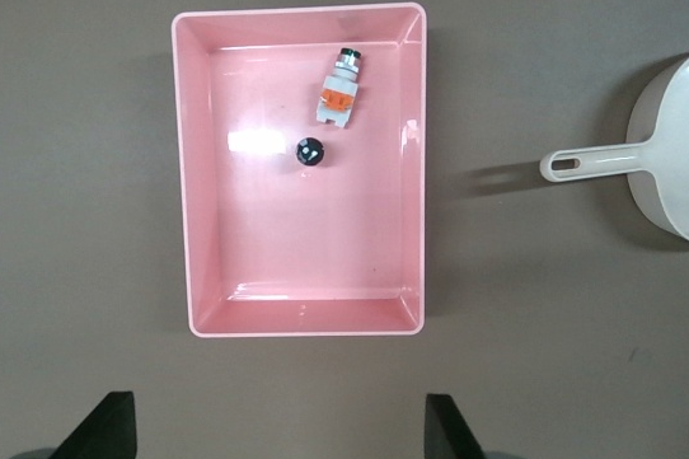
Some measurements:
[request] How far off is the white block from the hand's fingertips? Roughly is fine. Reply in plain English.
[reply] The white block is located 0.43 m from the end effector's fingertips.
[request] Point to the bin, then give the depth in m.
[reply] [187, 179], 0.51 m
